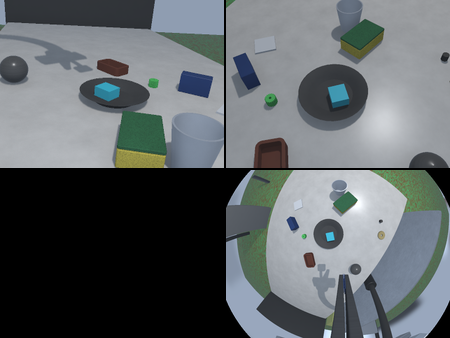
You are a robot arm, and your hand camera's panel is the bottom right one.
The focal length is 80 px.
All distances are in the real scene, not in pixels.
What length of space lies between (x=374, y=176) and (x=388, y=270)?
2.225 ft

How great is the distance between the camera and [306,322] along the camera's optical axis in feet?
1.96

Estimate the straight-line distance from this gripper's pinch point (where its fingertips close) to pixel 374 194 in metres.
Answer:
0.47

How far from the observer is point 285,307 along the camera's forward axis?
2.073 ft

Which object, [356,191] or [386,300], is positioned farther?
[386,300]

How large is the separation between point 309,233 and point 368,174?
0.54m

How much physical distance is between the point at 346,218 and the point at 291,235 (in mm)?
354

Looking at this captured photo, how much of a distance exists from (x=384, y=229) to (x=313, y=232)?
405mm

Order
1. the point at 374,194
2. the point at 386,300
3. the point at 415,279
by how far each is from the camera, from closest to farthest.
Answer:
the point at 415,279 < the point at 374,194 < the point at 386,300

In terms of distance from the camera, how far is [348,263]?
0.45 metres

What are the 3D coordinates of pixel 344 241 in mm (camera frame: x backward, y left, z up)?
(-412, -36, 67)

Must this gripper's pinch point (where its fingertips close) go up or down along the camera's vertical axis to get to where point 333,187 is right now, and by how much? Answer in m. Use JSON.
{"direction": "up", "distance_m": 0.365}

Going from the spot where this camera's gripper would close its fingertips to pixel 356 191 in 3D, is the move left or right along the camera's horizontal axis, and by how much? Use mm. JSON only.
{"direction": "right", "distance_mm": 95}

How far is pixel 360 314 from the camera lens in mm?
497

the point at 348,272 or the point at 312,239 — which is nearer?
the point at 312,239

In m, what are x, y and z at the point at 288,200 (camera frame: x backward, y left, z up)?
(-0.328, 0.328, 0.353)

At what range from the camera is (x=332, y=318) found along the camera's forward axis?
135.8cm

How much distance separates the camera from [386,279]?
46.1 cm

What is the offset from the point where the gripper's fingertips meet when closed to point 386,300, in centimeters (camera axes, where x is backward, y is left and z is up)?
(-24.8, -31.5, -27.2)

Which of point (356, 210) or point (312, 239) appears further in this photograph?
point (312, 239)

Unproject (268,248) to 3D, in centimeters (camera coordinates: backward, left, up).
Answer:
(-44.8, 58.7, 5.2)

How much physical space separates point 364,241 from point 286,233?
19.35 inches

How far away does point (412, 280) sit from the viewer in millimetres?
256

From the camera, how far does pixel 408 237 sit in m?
0.38

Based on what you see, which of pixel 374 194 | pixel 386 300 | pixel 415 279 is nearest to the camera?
pixel 415 279

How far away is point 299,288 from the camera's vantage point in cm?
56.4

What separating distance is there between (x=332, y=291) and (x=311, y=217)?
0.55 meters
